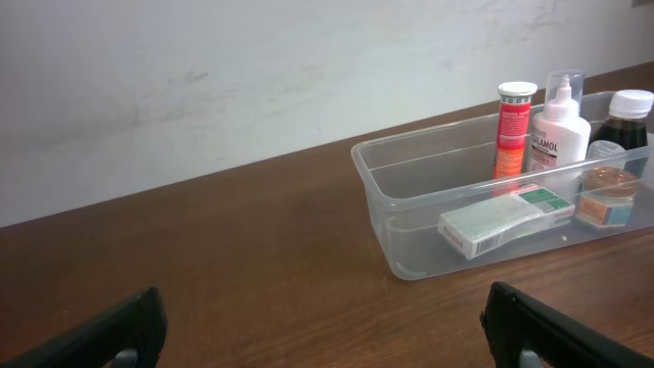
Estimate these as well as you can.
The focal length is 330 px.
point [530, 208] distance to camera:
29.4 centimetres
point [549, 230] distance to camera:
31.4 centimetres
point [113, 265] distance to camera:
42.6 centimetres
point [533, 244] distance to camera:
31.8 centimetres
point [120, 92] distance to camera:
53.0 centimetres
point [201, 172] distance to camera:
61.9 centimetres
